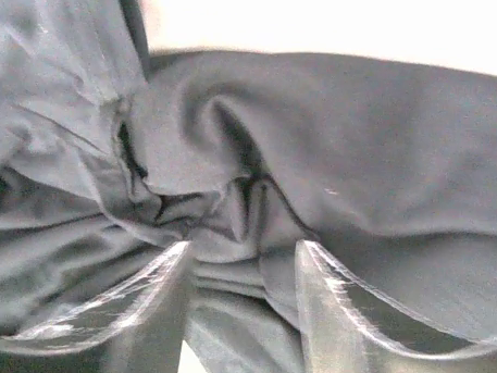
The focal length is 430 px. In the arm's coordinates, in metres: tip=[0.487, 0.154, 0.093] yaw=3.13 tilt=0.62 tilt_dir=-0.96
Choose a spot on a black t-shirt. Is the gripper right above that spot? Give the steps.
Black t-shirt: at (387, 177)
Where the gripper would land: (307, 181)
Error right in the picture ≈ 0.039 m
Error up in the picture ≈ 0.007 m
Picture right, in the arm's axes = (cos(yaw), sin(yaw)) = (cos(3.13), sin(3.13)) = (-1.000, 0.012)
Picture up, in the arm's axes = (-sin(yaw), cos(yaw)) = (-0.012, -1.000)
Move = error right · picture right + error up · picture up = 0.039 · (-1.000, 0.012) + 0.007 · (-0.012, -1.000) = (-0.039, -0.007) m
Goal = tip + move = (0.487, 0.154) + (-0.039, -0.007) = (0.448, 0.147) m
Length of the move = √((-0.039)² + (-0.007)²) = 0.040 m
Lined up (within 0.02 m)? 0.040 ≥ 0.02, so no
